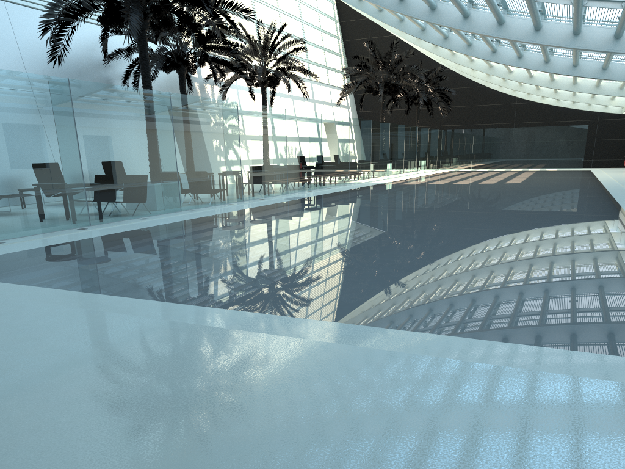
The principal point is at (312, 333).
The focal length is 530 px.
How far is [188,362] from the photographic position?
3.50 meters

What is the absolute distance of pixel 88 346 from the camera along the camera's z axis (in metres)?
3.83

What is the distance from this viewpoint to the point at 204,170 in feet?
44.5

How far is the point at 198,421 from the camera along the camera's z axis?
272cm

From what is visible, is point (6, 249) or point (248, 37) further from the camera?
point (248, 37)

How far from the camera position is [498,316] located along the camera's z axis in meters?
4.50

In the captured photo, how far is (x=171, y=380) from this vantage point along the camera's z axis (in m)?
3.22

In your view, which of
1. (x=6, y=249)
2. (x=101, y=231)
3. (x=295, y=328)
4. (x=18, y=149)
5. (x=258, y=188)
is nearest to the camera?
(x=295, y=328)

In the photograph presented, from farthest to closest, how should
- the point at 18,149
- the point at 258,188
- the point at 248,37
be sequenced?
the point at 248,37
the point at 258,188
the point at 18,149

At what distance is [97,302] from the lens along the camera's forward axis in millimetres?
5088

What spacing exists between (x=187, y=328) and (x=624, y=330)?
3.38 metres

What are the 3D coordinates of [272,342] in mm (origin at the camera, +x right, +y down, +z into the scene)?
(-287, 67, 3827)

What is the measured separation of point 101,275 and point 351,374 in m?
4.25

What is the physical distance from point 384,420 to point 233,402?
0.84m

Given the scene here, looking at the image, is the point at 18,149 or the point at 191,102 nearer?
the point at 18,149

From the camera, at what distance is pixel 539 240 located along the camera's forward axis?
8.17m

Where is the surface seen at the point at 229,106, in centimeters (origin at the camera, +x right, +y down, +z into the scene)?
(-221, -606, 1422)

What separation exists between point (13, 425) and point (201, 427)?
0.97m

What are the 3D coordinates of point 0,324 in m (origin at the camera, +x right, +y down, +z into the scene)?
(-2.56, -0.07, 4.37)

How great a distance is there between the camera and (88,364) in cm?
350

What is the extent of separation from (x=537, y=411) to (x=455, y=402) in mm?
410

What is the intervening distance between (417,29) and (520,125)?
1916 cm

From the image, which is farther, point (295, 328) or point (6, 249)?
point (6, 249)
